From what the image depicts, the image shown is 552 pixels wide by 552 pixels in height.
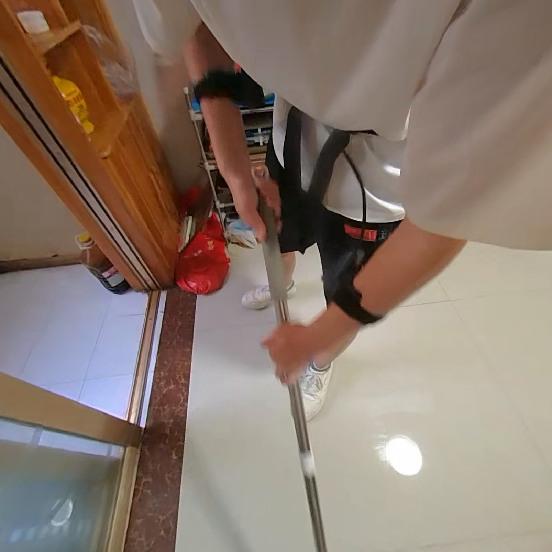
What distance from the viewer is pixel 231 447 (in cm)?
103.4

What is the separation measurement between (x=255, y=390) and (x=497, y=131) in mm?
1218

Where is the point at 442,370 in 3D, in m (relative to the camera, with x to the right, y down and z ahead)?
(0.705, 0.397, 1.141)

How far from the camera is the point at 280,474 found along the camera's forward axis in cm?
99.6

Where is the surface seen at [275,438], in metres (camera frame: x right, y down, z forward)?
(-0.002, 0.651, 1.085)

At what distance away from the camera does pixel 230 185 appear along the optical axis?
44.6 centimetres

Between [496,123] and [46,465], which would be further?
[46,465]

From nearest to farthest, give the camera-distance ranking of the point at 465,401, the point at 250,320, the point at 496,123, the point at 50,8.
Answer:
1. the point at 496,123
2. the point at 50,8
3. the point at 465,401
4. the point at 250,320

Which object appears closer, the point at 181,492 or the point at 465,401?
the point at 181,492

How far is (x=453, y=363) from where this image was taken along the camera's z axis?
3.789 ft

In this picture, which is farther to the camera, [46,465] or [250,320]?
[250,320]

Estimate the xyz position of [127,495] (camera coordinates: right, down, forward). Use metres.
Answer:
(-0.471, 0.696, 0.857)

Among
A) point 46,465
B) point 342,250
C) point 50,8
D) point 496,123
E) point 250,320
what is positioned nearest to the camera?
point 496,123

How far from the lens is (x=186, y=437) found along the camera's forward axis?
0.988m

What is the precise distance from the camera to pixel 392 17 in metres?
0.166

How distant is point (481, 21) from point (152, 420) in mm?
1232

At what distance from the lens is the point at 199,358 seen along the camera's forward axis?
118.5cm

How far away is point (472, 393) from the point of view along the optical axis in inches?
42.15

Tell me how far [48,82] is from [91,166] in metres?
0.225

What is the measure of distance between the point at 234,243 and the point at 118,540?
1226mm

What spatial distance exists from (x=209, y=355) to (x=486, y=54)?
1.244 metres

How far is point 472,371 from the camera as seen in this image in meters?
1.127

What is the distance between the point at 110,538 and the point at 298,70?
119.1 cm
